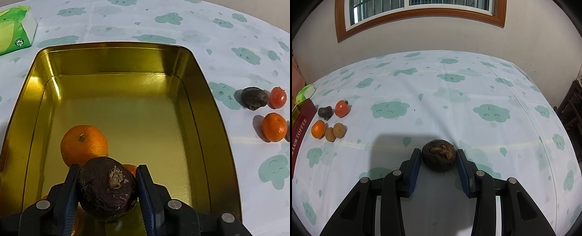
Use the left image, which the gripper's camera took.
**Question:** Estimate the real-world distance between the green tissue pack at pixel (x=0, y=35) and the gold tin at pixel (x=200, y=75). (in mm)
**Answer:** 293

**Question:** Estimate the real-world distance between the spot at (x=151, y=55) and the spot at (x=100, y=70). (in mm)
**Answer:** 65

**Question:** Estimate the real-world distance between the spot at (x=26, y=89) and the spot at (x=72, y=92). (in mm)
**Answer:** 64

**Question:** Estimate the real-world distance between the spot at (x=159, y=113) and the spot at (x=93, y=124). (in mm)
**Answer:** 72

